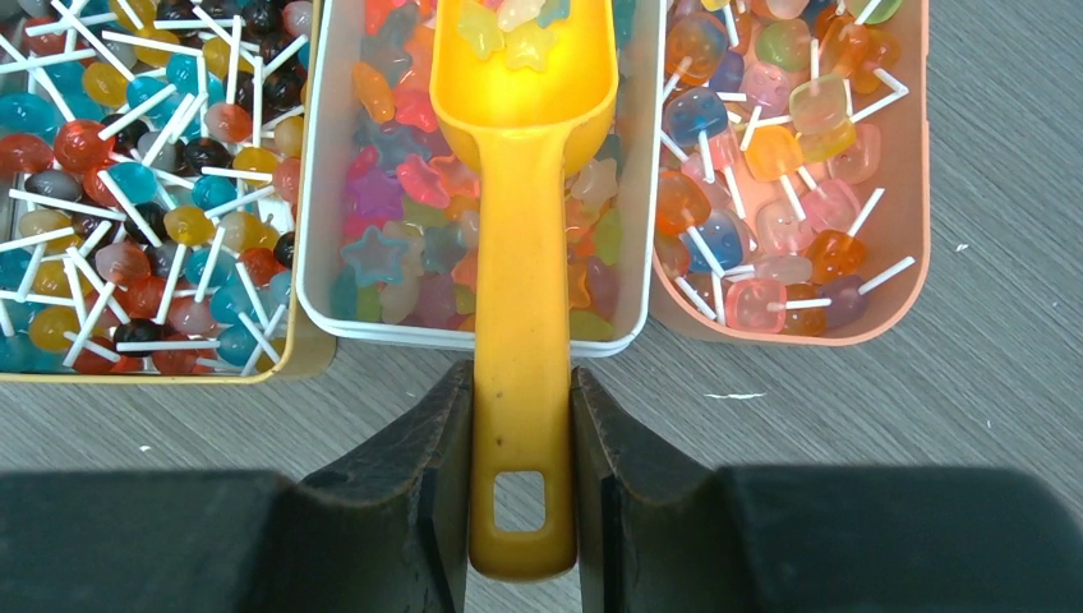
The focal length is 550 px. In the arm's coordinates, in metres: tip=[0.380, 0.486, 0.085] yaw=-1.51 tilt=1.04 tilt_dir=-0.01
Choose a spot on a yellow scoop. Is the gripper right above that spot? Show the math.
Yellow scoop: pixel (524, 192)
Going straight down, the gripper lands at: (523, 380)
Gap right in the picture ≈ -0.001 m
Gap up in the picture ≈ 0.045 m
Picture right, in the arm's axes = (cos(yaw), sin(yaw)) = (cos(-1.51), sin(-1.51)) = (0.061, -0.998)
Picture up, in the arm's axes = (-sin(yaw), cos(yaw)) = (0.998, 0.061)
Move = gap right * picture right + gap up * picture up = -0.001 * (0.061, -0.998) + 0.045 * (0.998, 0.061) = (0.045, 0.004) m
Goal = tip + move = (0.380, 0.486) + (0.045, 0.004) = (0.425, 0.490) m
Length of the move = sqrt(0.045^2 + 0.004^2) = 0.045 m
Lined up (within 0.02 m)? 0.045 >= 0.02, so no
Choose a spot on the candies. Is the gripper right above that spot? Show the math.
Candies: pixel (396, 192)
Going straight down, the gripper lands at: (523, 380)
Gap right in the picture ≈ -0.040 m
Gap up in the picture ≈ 0.067 m
Picture right, in the arm's axes = (cos(yaw), sin(yaw)) = (cos(-1.51), sin(-1.51)) = (0.061, -0.998)
Picture up, in the arm's axes = (-sin(yaw), cos(yaw)) = (0.998, 0.061)
Move = gap right * picture right + gap up * picture up = -0.040 * (0.061, -0.998) + 0.067 * (0.998, 0.061) = (0.064, 0.044) m
Goal = tip + move = (0.380, 0.486) + (0.064, 0.044) = (0.444, 0.530) m
Length of the move = sqrt(0.064^2 + 0.044^2) = 0.078 m
Lined up (within 0.02 m)? 0.078 >= 0.02, so no
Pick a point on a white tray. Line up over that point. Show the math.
White tray: pixel (319, 192)
Going straight down, the gripper lands at: (523, 380)
Gap right in the picture ≈ -0.058 m
Gap up in the picture ≈ 0.055 m
Picture right, in the arm's axes = (cos(yaw), sin(yaw)) = (cos(-1.51), sin(-1.51)) = (0.061, -0.998)
Picture up, in the arm's axes = (-sin(yaw), cos(yaw)) = (0.998, 0.061)
Move = gap right * picture right + gap up * picture up = -0.058 * (0.061, -0.998) + 0.055 * (0.998, 0.061) = (0.051, 0.061) m
Goal = tip + move = (0.380, 0.486) + (0.051, 0.061) = (0.431, 0.547) m
Length of the move = sqrt(0.051^2 + 0.061^2) = 0.080 m
Lined up before moving (within 0.02 m)? 0.080 >= 0.02, so no
